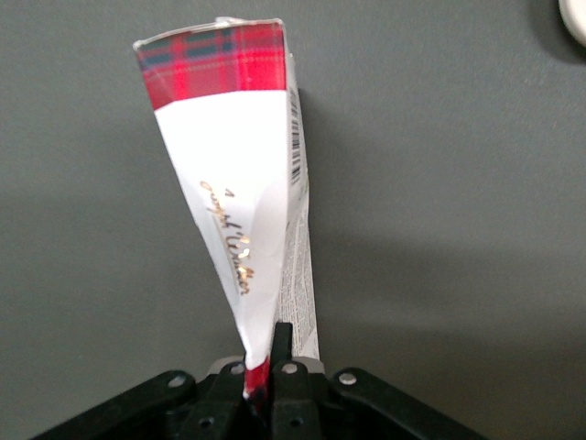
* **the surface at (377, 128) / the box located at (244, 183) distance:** 12 centimetres
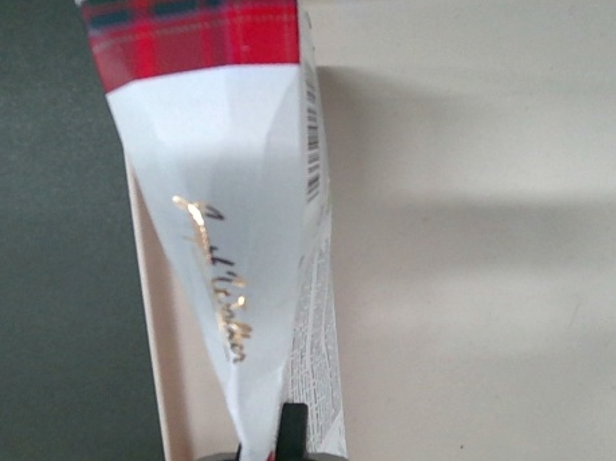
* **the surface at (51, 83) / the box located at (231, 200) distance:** 15 centimetres
